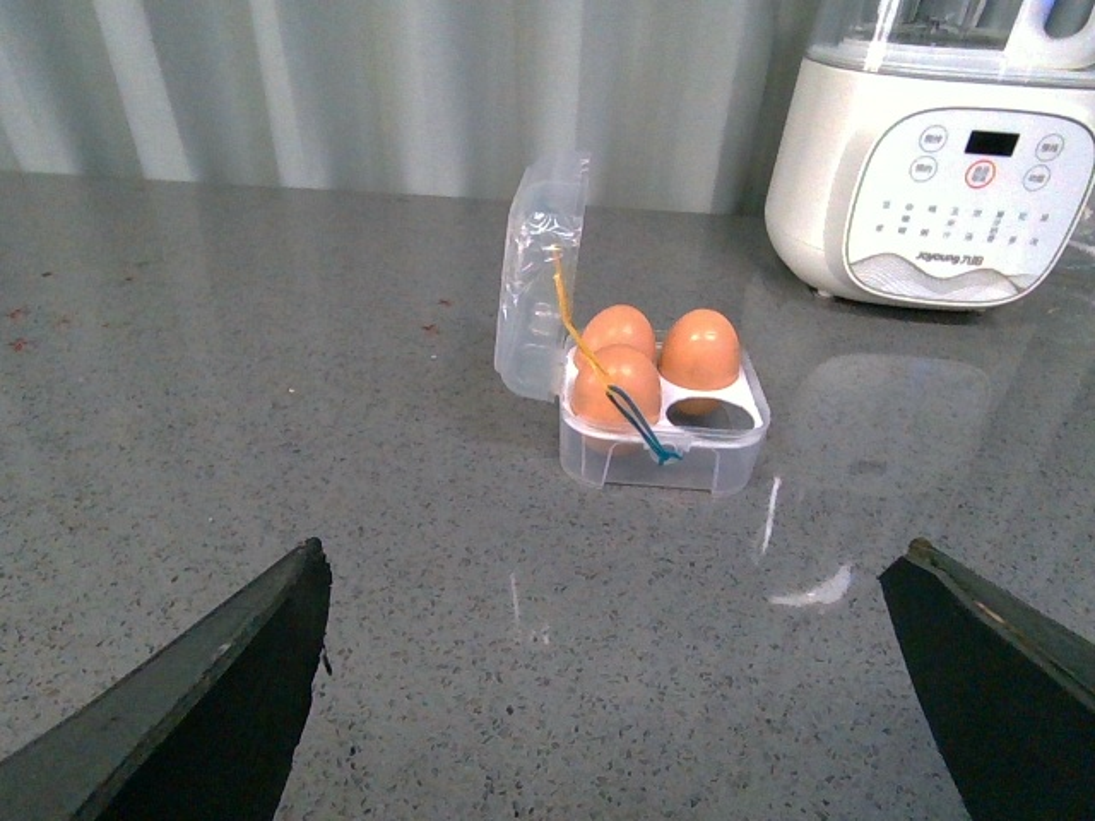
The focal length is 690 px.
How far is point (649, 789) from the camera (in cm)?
20.5
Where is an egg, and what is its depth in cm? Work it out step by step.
Position in the image: (621, 324)
Endpoints: (589, 324), (654, 335)
Apparent span = sqrt((654 - 589)**2 + (335 - 324)**2) = 66 px
Physical span ~ 3.4 cm
Depth = focal length * physical span / apparent span = 690 * 3.4 / 66 = 35.5 cm
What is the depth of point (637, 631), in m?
0.26
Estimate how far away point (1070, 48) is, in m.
0.45
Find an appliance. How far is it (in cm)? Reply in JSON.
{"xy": [936, 158], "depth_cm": 44.5}
